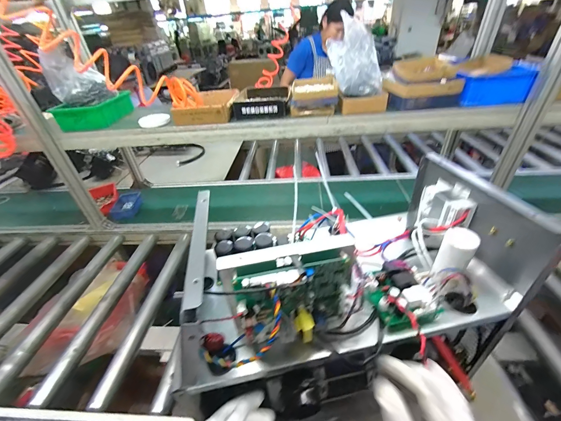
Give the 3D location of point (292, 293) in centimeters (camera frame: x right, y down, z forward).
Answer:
(1.6, 10.8, 33.7)

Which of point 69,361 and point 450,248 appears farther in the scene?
point 69,361

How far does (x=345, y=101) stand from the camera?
2.552ft

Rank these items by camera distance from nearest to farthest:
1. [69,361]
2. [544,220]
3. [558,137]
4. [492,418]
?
[544,220] < [492,418] < [69,361] < [558,137]

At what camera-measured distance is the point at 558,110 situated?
802mm

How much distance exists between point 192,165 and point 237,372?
1481 millimetres

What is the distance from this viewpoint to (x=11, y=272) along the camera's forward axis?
1013 millimetres

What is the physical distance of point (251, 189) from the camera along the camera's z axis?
4.207 ft

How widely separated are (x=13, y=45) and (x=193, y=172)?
1.017 meters

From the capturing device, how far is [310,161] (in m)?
2.047

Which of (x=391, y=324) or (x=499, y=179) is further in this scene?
(x=499, y=179)

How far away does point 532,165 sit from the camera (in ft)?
4.117

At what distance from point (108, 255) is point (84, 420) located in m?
0.606

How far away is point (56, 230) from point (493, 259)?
1.548 m

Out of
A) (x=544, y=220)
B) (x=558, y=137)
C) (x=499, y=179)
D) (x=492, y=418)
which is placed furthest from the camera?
(x=558, y=137)

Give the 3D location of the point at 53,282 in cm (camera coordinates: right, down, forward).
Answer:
(-82.4, 26.2, 93.8)

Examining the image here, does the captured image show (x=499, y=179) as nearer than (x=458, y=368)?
No

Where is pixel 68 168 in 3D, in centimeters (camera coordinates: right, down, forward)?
(-77.4, -15.2, 94.0)

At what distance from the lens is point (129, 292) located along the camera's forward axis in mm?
1035

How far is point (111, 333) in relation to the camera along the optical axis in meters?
0.892

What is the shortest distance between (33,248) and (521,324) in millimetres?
1727

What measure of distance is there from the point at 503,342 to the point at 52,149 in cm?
162.0

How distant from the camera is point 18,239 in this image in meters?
1.151
